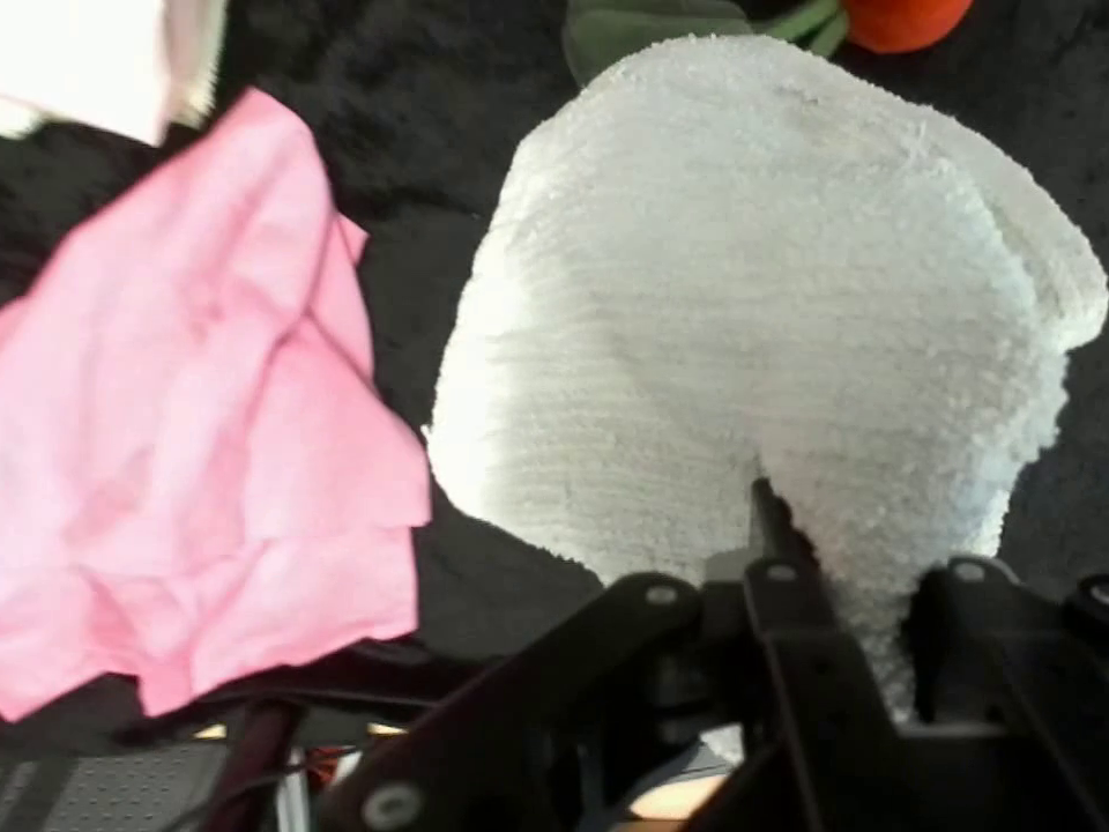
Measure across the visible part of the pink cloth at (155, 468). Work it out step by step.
Physical size ≈ 23.2 cm
Edges: (89, 219), (214, 687)
Size in pixels = √((214 - 89)² + (687 - 219)²) = 484 px
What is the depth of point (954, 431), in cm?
13.6
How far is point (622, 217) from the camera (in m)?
0.155
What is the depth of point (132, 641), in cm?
39.6
